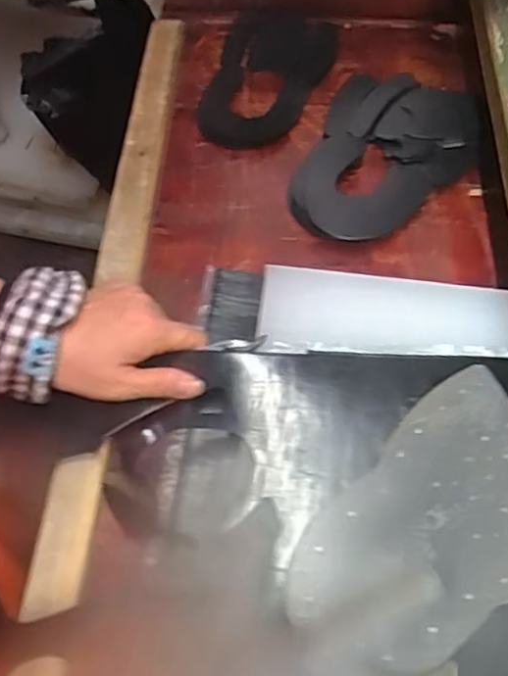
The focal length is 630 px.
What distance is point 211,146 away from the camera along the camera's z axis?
0.575 meters

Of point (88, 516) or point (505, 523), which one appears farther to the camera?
point (88, 516)

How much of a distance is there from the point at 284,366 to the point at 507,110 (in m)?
0.267

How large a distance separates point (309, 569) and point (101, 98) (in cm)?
82.9

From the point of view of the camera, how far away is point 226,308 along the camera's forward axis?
0.496 metres

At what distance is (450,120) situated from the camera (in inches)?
21.78

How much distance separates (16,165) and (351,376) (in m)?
1.160

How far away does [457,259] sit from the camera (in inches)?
20.77

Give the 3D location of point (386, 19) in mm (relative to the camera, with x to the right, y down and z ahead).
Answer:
(144, -346, 644)

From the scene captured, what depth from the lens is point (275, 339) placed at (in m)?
0.449

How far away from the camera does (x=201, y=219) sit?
1.777 ft

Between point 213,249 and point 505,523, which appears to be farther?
point 213,249

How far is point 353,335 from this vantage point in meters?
0.451

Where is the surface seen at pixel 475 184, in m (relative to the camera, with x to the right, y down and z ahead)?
(0.196, -0.136, 0.546)

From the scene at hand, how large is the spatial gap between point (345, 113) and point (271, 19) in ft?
0.548

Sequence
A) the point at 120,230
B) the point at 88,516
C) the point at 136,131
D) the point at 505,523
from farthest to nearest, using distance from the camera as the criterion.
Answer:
1. the point at 136,131
2. the point at 120,230
3. the point at 88,516
4. the point at 505,523

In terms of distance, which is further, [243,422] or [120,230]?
[120,230]

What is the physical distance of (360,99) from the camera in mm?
581

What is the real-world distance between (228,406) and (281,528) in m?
0.083

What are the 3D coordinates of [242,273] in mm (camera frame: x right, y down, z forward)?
(-9, -53, 514)

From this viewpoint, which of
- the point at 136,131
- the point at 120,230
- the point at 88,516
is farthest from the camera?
the point at 136,131

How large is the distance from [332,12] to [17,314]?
1.586 feet

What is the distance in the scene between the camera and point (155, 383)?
431 mm
